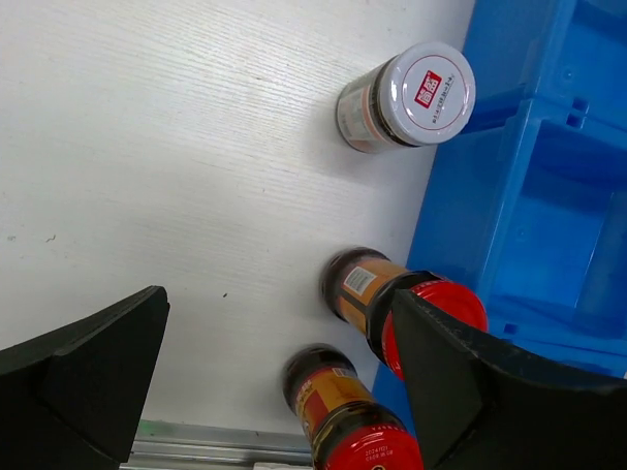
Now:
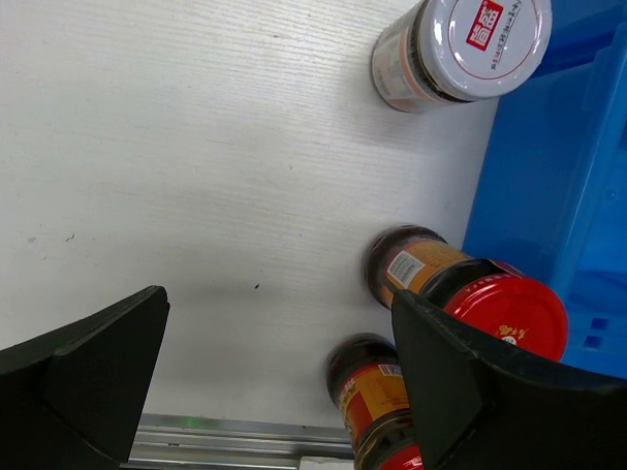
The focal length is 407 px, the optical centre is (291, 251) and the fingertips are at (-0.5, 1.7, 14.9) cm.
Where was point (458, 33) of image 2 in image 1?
[408, 93]
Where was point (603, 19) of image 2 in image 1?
[510, 95]
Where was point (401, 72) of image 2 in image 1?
[362, 118]
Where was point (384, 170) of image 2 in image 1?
[343, 199]
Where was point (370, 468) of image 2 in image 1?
[326, 451]
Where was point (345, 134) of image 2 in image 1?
[312, 166]
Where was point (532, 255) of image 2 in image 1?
[459, 275]
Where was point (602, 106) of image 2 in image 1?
[510, 159]
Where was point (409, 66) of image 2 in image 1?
[370, 114]
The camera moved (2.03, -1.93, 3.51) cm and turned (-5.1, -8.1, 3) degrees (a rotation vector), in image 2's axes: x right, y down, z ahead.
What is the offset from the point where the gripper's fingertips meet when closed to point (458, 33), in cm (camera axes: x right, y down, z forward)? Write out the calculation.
In image 1: (408, 93)
Lens distortion: small
Corrected for the turn = (408, 93) rotated by (5.1, 8.1, -3) degrees = (469, 32)
Disparity in x = 469 - 458 = 11 px
Pixels from centre = 469 - 291 = 178 px
Depth = (focal length * move right - pixels from centre * move ahead) / disparity = (407 * 2.03 - 178 * 3.51) / 11 = (826.21 - 624.78) / 11 = 201.43 / 11 = 18.3 cm
Right of the camera = (x - centre x) * depth / focal length = (458 - 291) * 18.3 / 407 = 7.5 cm
Down from the camera = (y - centre y) * depth / focal length = (33 - 251) * 18.3 / 407 = -9.8 cm
From the fingertips = (right, down, depth) - fingertips = (7.5, -9.8, 18.3) - (-0.5, 1.7, 14.9) = (8.0, -11.5, 3.4) cm
Between the fingers? no
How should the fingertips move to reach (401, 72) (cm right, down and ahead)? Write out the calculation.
In image 1: (362, 118)
Lens distortion: small
Corrected for the turn = (362, 118) rotated by (5.1, 8.1, -3) degrees = (418, 66)
Disparity in x = 418 - 401 = 17 px
Pixels from centre = 418 - 291 = 127 px
Depth = (focal length * move right - pixels from centre * move ahead) / disparity = (407 * 2.03 - 127 * 3.51) / 17 = (826.21 - 445.77) / 17 = 380.44 / 17 = 22.4 cm
Right of the camera = (x - centre x) * depth / focal length = (401 - 291) * 22.4 / 407 = 6.1 cm
Down from the camera = (y - centre y) * depth / focal length = (72 - 251) * 22.4 / 407 = -9.9 cm
From the fingertips = (right, down, depth) - fingertips = (6.1, -9.9, 22.4) - (-0.5, 1.7, 14.9) = (6.6, -11.6, 7.5) cm
Between the fingers? no
